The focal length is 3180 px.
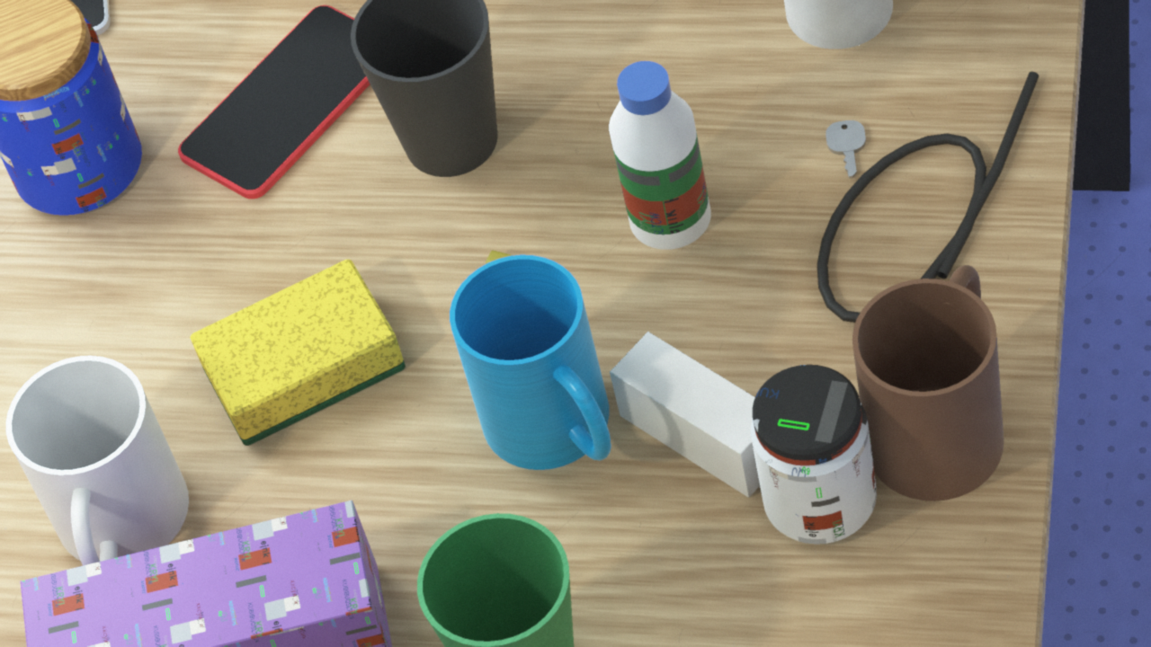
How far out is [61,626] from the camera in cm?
174.2

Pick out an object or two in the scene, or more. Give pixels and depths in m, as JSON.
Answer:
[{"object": "bottle", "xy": [658, 159], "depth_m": 1.851}, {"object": "phone", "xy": [280, 106], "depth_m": 2.022}]

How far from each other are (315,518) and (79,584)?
0.443 feet

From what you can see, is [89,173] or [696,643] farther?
[89,173]

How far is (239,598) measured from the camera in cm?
173.6

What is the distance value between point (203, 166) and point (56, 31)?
0.449 feet

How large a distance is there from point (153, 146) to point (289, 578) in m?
0.401

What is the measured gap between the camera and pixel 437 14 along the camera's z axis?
195.3 centimetres

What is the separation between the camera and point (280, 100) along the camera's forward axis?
79.74 inches

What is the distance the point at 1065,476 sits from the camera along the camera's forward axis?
8.431 ft

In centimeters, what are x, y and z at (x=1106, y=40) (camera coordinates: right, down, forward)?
(42.9, -22.8, 256.9)

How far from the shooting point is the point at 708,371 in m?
1.809

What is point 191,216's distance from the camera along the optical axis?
78.39 inches

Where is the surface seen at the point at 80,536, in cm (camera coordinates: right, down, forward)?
(-27.5, 11.9, 176.5)

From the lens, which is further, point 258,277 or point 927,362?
point 258,277

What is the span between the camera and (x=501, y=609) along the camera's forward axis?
175.7 cm

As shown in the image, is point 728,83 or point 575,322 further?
point 728,83

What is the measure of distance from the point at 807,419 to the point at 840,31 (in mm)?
351
